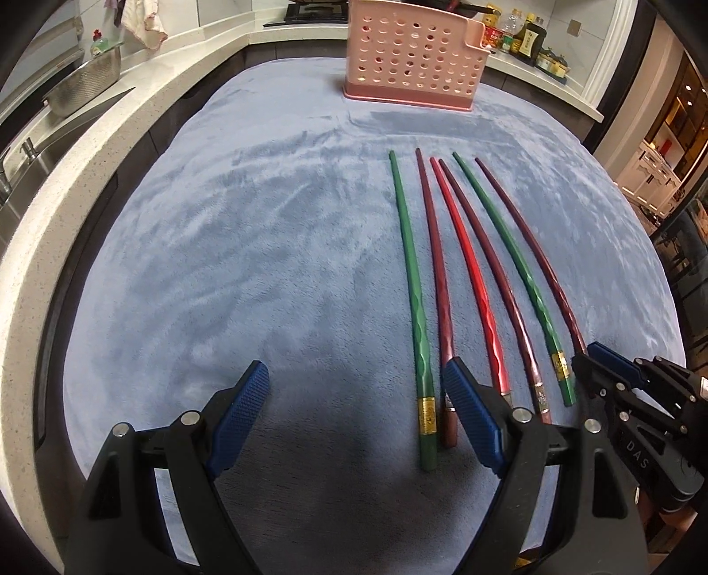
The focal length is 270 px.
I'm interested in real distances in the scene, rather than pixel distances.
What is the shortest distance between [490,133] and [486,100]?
15.4cm

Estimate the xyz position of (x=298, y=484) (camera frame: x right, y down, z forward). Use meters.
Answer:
(-0.027, 0.096, 0.105)

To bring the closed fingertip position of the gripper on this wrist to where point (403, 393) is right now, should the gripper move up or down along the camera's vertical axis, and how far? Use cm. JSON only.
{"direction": "down", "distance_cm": 2.0}

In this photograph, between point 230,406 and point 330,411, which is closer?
point 230,406

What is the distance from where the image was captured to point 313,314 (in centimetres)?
14.7

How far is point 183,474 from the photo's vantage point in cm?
4.6

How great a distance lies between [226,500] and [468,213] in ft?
0.81

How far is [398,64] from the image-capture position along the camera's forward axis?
0.25 metres

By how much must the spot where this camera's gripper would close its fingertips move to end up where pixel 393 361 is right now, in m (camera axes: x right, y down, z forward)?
(0.021, 0.004, 0.008)

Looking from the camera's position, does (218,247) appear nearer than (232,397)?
No

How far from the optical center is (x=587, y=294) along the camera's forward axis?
0.552ft

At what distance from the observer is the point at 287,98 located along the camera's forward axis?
0.28 meters

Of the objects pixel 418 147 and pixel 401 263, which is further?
pixel 418 147

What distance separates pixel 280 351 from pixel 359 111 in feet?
0.89

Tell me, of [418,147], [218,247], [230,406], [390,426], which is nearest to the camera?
[230,406]

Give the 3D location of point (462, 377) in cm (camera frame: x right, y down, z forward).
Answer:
(4.3, 3.6, 9.8)

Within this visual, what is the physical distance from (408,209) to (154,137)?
0.36 metres

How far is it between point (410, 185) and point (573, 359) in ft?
0.60

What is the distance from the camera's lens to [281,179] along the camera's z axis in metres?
0.19

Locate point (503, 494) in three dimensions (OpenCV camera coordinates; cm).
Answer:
(3.4, 4.8, 4.2)

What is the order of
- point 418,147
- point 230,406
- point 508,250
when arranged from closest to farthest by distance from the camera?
point 230,406 < point 508,250 < point 418,147

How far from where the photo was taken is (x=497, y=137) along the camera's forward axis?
267mm

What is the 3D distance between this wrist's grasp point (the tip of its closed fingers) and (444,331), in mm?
54

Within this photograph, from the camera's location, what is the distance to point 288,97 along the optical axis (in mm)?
284

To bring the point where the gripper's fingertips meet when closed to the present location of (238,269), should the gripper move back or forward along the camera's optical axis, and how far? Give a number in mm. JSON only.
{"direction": "forward", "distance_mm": 24}

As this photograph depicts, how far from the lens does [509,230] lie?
7.57 inches

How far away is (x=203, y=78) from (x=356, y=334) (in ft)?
1.76
